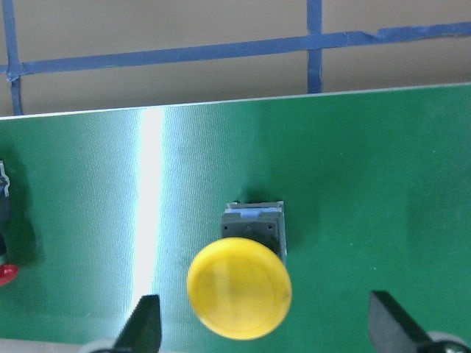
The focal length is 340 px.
Prompt: Does the width of the yellow-capped button exceed 3 centimetres? (yes/no)
Response: Yes

